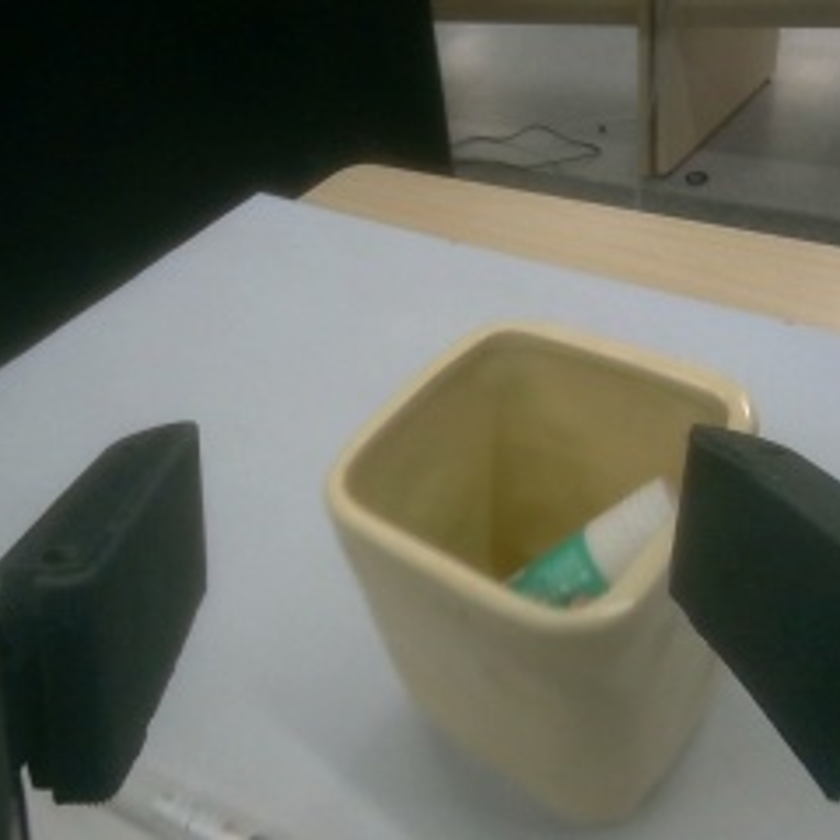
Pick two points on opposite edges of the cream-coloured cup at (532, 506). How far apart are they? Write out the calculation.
Actual size ≈ 12.5 cm
Edges: (489, 760), (563, 329)
Size in pixels = sqrt((563 - 489)^2 + (760 - 329)^2) = 437 px
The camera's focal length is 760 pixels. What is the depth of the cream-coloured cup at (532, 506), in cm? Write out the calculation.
Distance from the camera = focal length * actual size / size in pixels = 760 * 12.5 / 437 = 21.7 cm
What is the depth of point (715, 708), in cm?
23.5
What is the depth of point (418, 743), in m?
0.249
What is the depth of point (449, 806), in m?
0.233
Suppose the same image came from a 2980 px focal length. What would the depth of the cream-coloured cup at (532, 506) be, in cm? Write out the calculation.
Distance from the camera = focal length * actual size / size in pixels = 2980 * 12.5 / 437 = 85.2 cm
